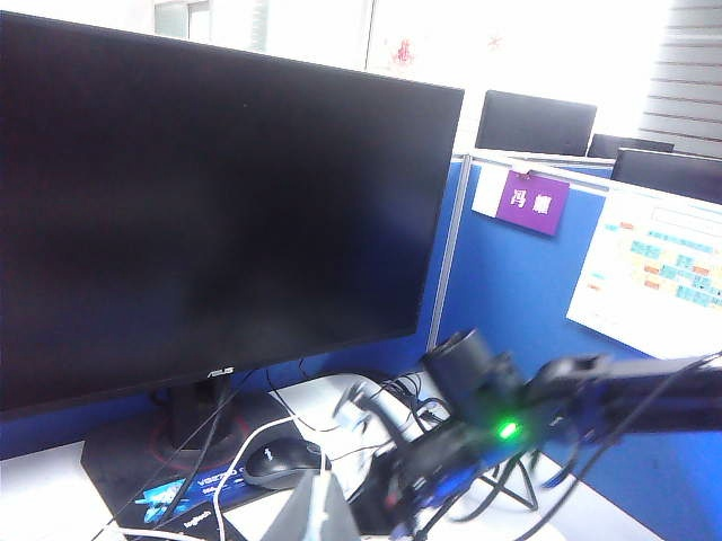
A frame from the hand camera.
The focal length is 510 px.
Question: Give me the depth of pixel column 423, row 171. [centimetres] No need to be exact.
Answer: 66

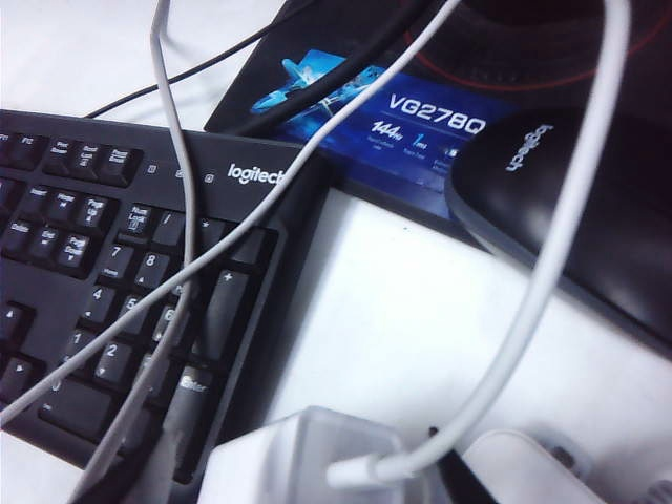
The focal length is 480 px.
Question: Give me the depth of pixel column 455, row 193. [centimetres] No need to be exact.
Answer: 17

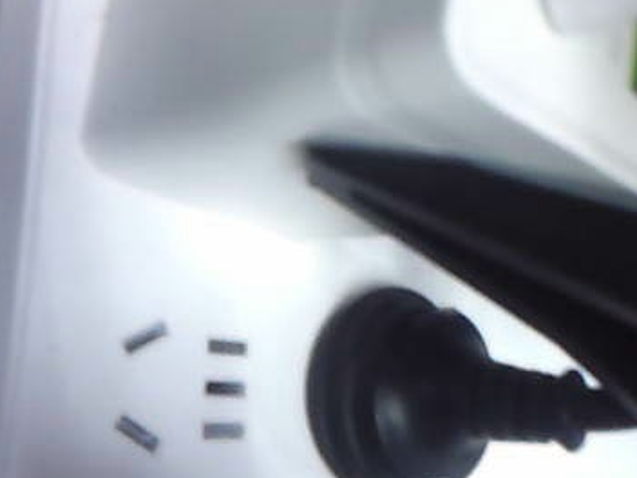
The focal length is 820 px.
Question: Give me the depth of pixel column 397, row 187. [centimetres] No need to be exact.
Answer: 7

